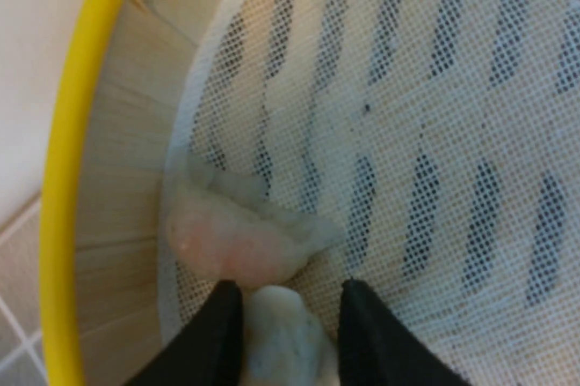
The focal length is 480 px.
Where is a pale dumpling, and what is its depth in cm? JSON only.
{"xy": [280, 343], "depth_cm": 10.3}
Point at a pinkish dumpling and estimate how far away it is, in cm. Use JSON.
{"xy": [231, 242], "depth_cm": 11.4}
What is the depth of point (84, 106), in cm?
9.7
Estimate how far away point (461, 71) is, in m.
0.12
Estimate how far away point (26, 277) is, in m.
0.17
